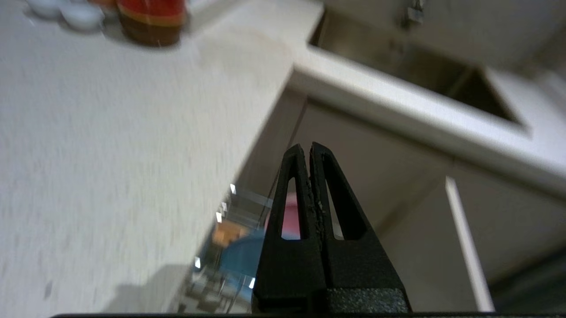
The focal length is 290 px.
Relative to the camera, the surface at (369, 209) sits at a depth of 67.0 cm.
